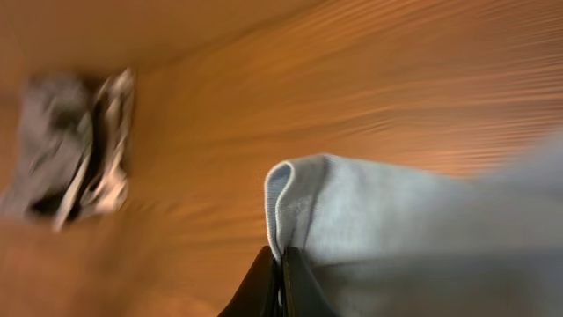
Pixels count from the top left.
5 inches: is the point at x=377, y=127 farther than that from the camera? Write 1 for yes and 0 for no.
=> 1
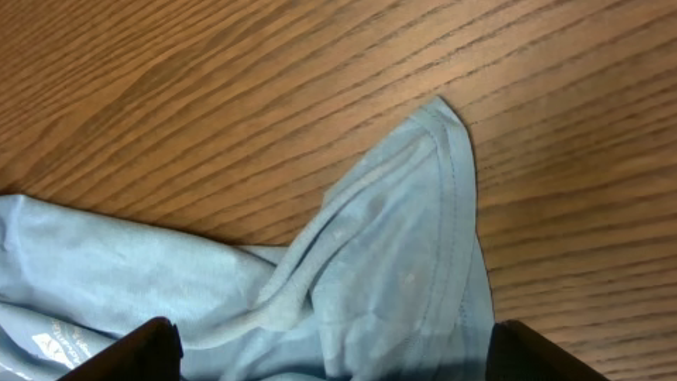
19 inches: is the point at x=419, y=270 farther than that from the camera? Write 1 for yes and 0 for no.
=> 0
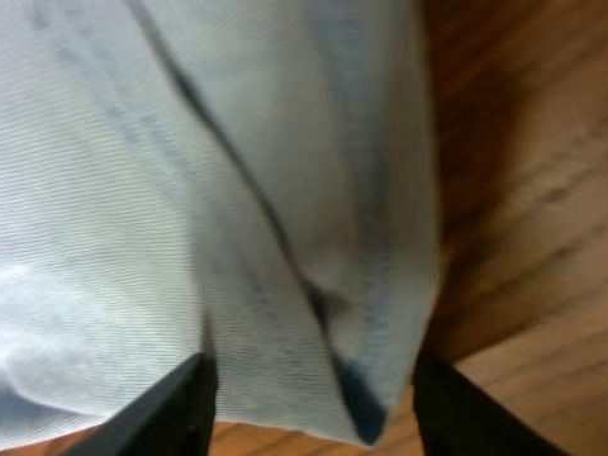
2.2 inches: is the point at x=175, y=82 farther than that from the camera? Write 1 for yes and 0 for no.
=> 1
